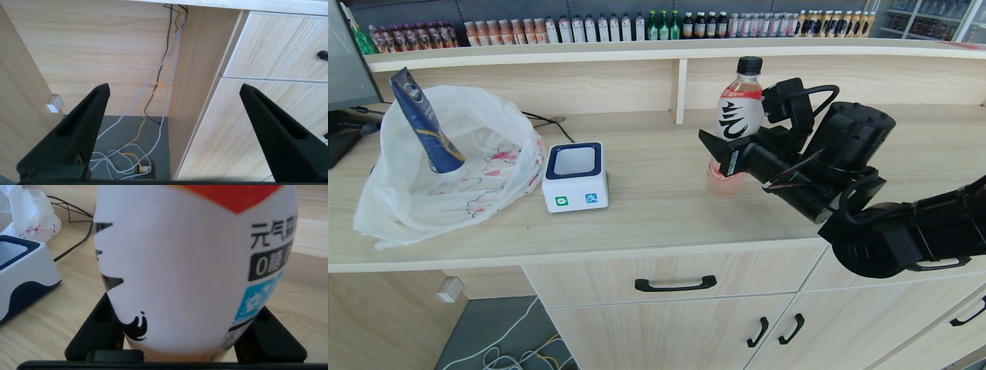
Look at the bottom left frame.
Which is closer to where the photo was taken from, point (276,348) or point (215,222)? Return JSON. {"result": "point (215,222)"}
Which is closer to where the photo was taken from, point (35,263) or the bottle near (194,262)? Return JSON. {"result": "bottle near (194,262)"}
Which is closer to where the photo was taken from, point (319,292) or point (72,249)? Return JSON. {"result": "point (319,292)"}
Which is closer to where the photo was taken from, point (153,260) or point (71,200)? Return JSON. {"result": "point (153,260)"}
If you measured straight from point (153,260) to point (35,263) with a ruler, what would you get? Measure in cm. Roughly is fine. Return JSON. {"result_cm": 24}
